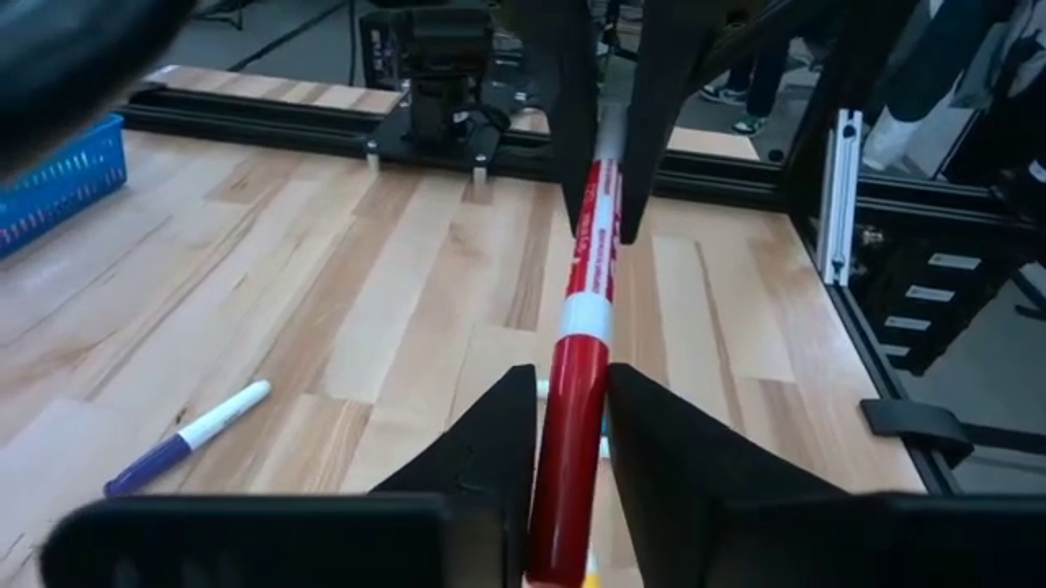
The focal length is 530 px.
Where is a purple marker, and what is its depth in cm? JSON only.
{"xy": [208, 425], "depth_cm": 28.0}
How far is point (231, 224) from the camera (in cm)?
43.6
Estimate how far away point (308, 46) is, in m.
3.29
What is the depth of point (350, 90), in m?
0.68
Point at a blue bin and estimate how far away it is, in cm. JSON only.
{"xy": [82, 173], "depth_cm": 42.3}
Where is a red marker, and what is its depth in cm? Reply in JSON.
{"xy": [567, 458], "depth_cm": 9.1}
